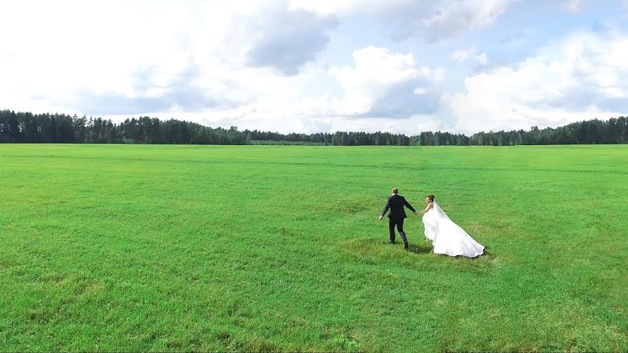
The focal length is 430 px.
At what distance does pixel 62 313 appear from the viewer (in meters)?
11.6

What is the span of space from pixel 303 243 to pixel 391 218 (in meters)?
4.09

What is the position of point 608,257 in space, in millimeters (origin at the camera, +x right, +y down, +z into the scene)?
(12299, 3362, 17938)

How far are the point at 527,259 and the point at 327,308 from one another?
31.9ft

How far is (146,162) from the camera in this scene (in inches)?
2427

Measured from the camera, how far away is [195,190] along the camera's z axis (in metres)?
34.3

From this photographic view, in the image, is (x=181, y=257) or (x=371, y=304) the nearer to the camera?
(x=371, y=304)

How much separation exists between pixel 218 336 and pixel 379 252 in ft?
29.7

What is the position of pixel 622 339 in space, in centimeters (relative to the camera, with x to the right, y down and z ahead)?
(784, 415, 1095)

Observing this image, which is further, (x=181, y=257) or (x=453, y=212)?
(x=453, y=212)

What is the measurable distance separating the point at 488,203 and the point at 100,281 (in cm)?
2607

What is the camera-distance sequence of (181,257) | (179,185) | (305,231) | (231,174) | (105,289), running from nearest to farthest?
(105,289) < (181,257) < (305,231) < (179,185) < (231,174)

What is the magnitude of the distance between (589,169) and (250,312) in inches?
2195

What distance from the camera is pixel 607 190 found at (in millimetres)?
36156

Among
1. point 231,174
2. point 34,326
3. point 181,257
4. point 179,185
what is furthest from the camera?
point 231,174

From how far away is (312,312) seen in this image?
1217 centimetres

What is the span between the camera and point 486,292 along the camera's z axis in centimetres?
1383

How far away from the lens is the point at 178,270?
1514 cm

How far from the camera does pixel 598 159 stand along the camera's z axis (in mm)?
69500

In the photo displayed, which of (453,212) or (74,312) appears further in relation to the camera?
(453,212)

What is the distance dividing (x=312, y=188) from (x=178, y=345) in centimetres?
2723

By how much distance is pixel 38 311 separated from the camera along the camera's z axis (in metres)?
11.6

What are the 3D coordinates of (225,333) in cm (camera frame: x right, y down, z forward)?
(-222, 394, 1082)
